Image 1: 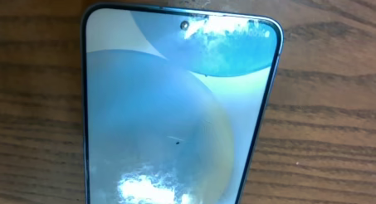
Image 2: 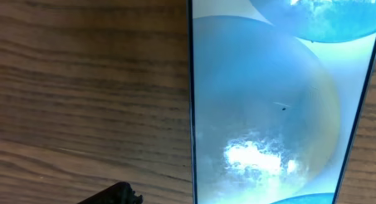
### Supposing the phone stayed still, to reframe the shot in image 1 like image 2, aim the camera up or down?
down

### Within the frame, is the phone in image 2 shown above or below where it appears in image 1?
above

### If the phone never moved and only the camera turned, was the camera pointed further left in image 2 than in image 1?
yes

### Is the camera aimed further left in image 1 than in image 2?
no

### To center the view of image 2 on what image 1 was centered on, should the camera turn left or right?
right

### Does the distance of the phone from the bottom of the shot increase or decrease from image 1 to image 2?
increase

